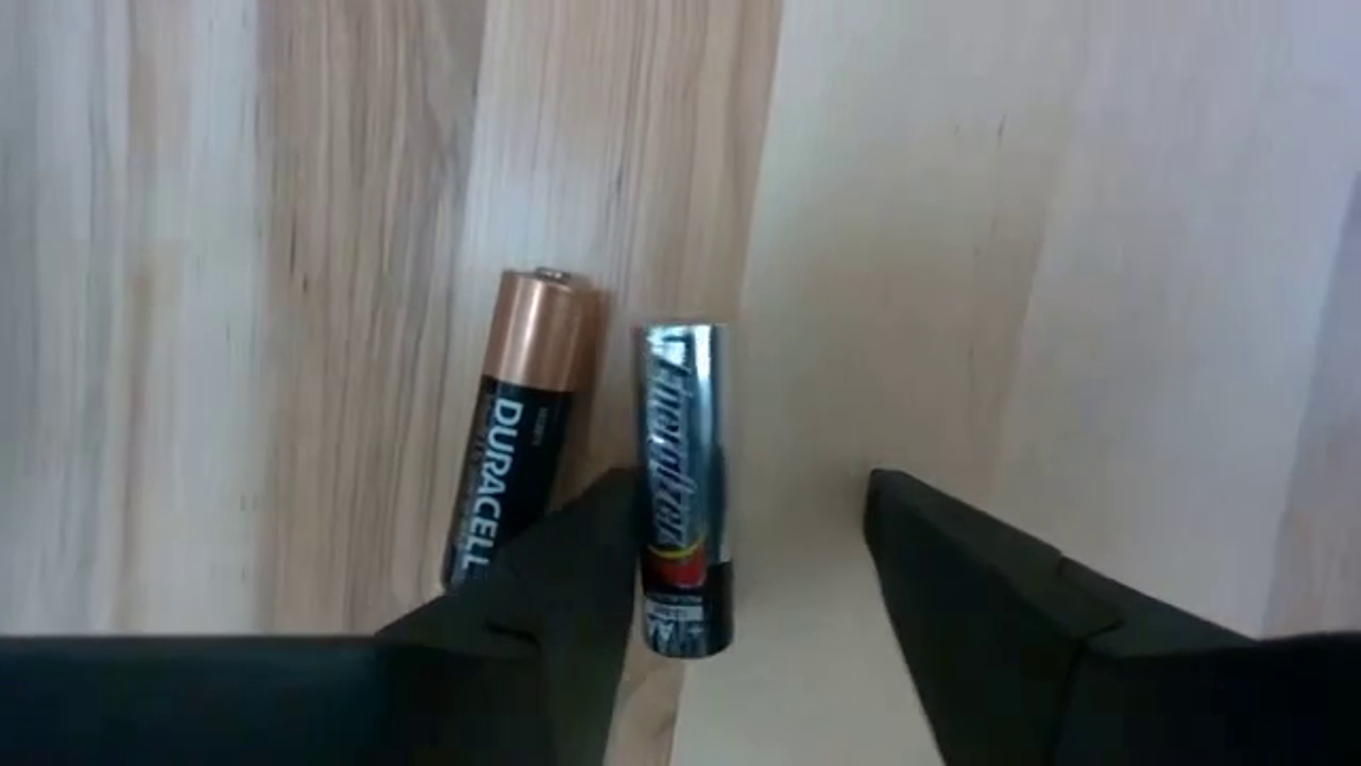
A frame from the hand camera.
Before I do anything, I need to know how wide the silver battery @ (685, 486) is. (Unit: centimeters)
About 1.1 centimeters across.
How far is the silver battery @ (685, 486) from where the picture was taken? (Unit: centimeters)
That's 9.3 centimeters.
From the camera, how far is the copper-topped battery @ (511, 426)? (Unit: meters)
About 0.094 meters from the camera.
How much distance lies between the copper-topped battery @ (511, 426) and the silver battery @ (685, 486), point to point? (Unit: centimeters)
I'd say 2.5 centimeters.
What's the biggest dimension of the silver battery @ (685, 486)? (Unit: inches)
1.8 inches, roughly.
